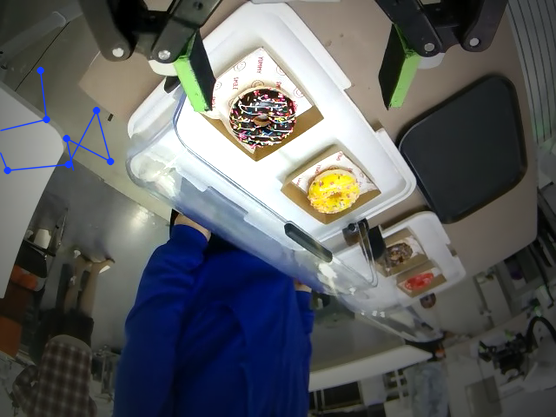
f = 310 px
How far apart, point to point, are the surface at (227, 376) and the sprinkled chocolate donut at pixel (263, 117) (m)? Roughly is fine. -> 0.40 m
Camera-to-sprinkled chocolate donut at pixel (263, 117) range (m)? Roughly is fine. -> 0.42 m
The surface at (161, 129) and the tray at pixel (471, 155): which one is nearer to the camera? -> The surface at (161, 129)
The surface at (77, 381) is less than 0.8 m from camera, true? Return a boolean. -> False
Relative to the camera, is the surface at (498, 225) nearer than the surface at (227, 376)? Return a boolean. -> False
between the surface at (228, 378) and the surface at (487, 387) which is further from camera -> The surface at (487, 387)
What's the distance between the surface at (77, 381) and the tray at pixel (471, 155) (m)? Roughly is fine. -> 2.18 m
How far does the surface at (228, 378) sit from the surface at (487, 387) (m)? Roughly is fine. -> 4.56 m
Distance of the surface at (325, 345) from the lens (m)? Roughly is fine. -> 2.86 m
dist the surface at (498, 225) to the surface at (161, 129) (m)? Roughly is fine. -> 0.87 m
